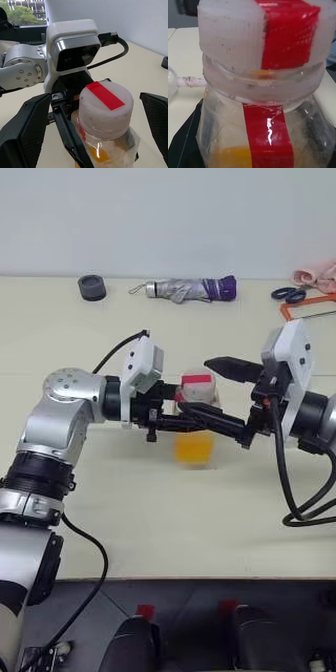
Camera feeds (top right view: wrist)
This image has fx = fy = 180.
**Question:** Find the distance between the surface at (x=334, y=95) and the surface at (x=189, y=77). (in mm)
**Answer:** That's roughly 241 mm.

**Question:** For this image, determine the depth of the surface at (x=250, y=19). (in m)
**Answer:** 0.065 m or so.

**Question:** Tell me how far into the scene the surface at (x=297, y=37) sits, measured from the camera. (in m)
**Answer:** Close to 0.069 m.

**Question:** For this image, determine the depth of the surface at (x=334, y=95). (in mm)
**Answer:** Somewhere near 310 mm.

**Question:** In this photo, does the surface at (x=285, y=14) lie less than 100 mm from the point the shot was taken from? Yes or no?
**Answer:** Yes

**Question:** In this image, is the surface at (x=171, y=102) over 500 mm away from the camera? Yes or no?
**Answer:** No

